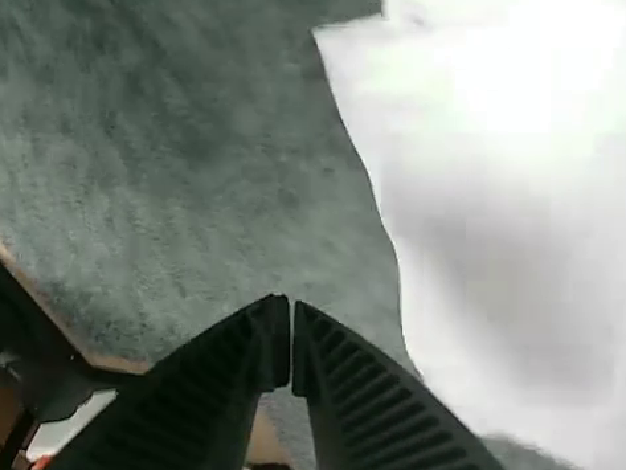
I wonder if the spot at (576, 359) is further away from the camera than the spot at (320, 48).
Yes
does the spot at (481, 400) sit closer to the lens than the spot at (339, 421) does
No
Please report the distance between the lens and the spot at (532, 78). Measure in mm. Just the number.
150
